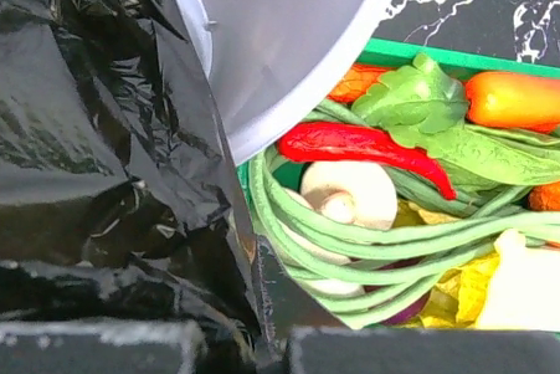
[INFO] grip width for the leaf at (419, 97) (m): 0.06
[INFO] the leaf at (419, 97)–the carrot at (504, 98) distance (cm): 7
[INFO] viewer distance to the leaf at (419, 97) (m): 0.39
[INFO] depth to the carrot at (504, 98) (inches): 15
